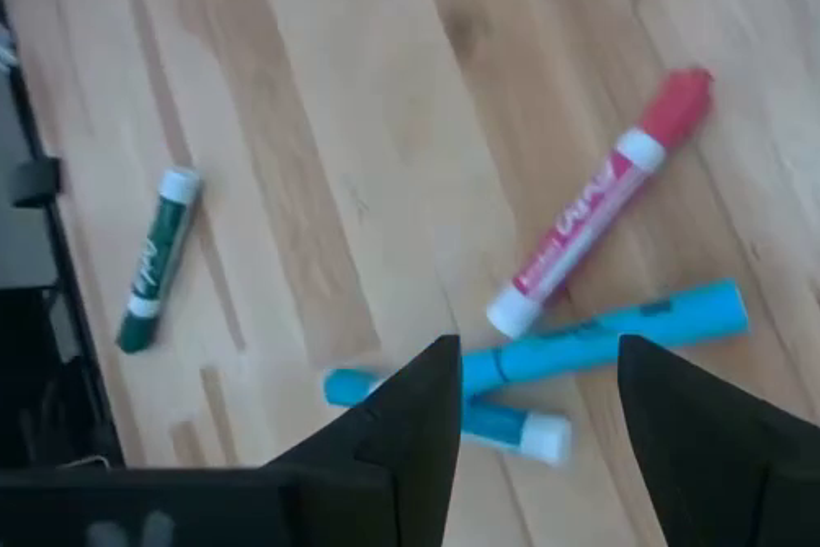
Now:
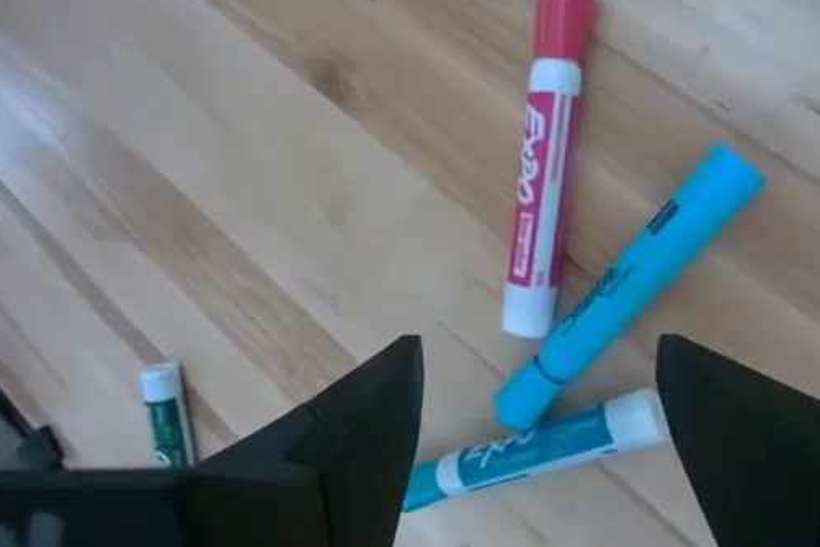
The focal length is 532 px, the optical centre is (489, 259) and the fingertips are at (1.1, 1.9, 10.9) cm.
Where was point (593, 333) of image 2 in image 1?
[553, 360]
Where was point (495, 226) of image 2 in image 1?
[525, 233]
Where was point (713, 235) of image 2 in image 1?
[684, 342]
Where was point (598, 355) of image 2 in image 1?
[547, 376]
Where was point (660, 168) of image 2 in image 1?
[678, 266]
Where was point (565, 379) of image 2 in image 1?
[512, 379]
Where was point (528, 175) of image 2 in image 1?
[575, 212]
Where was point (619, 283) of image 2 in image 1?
[595, 335]
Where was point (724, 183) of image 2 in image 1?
[716, 310]
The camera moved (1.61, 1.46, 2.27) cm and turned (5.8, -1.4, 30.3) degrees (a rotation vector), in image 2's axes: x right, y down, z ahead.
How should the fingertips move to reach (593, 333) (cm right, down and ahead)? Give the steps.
Match in image 1: (553, 360)
Lens distortion: small
Without the rotation = (553, 360) rotated by (-5.8, 1.4, -30.3) degrees = (625, 364)
Disparity in x = 625 - 593 = 32 px
Pixels from centre = 625 - 489 = 136 px
Depth = (focal length × move right - pixels from centre × move ahead) / disparity = (532 × 1.61 - 136 × 2.27) / 32 = (856.52 - 308.72) / 32 = 547.8 / 32 = 17.1 cm
Right of the camera = (x - centre x) × depth / focal length = (593 - 489) × 17.1 / 532 = 3.3 cm
Down from the camera = (y - centre y) × depth / focal length = (333 - 259) × 17.1 / 532 = 2.4 cm
From the fingertips = (right, down, depth) - fingertips = (3.3, 2.4, 17.1) - (1.1, 1.9, 10.9) = (2.2, 0.5, 6.2) cm
Between the fingers? no
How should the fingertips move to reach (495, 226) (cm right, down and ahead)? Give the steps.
Match in image 1: (525, 233)
Lens distortion: small
Without the rotation = (525, 233) rotated by (-5.8, 1.4, -30.3) degrees = (533, 266)
Disparity in y = 266 - 226 = 40 px
Pixels from centre = 266 - 259 = 7 px
Depth = (focal length × move down - pixels from centre × move ahead) / disparity = (532 × 1.46 - 7 × 2.27) / 40 = (776.72 - 15.89) / 40 = 760.83 / 40 = 19.0 cm
Right of the camera = (x - centre x) × depth / focal length = (495 - 489) × 19.0 / 532 = 0.2 cm
Down from the camera = (y - centre y) × depth / focal length = (226 - 259) × 19.0 / 532 = -1.2 cm
From the fingertips = (right, down, depth) - fingertips = (0.2, -1.2, 19.0) - (1.1, 1.9, 10.9) = (-0.9, -3.1, 8.1) cm
Between the fingers? no
